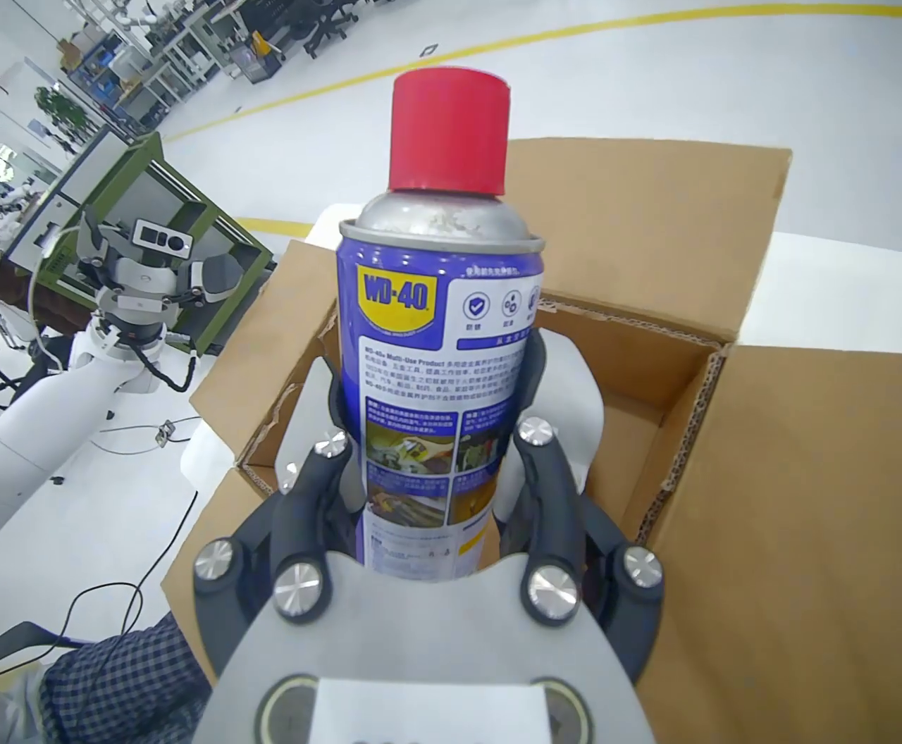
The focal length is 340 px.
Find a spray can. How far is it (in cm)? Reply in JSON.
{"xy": [440, 332], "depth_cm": 8.3}
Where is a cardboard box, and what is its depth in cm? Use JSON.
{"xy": [655, 233], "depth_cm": 20.2}
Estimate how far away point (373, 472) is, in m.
0.104
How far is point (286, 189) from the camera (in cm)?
207.7
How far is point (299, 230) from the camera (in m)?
1.788
